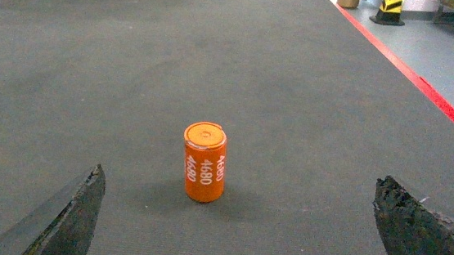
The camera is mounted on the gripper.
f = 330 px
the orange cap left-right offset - Left 0.4cm
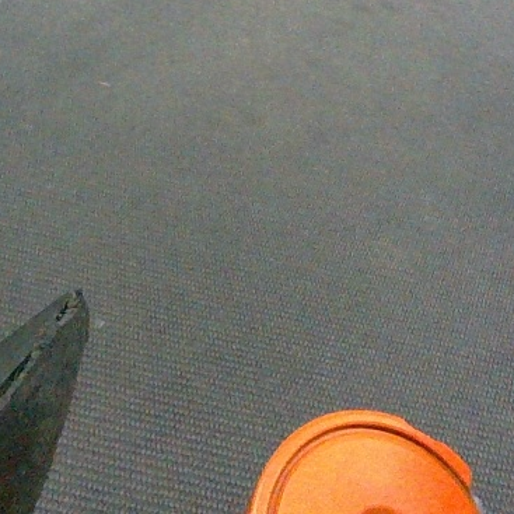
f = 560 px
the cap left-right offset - Right 1.3cm
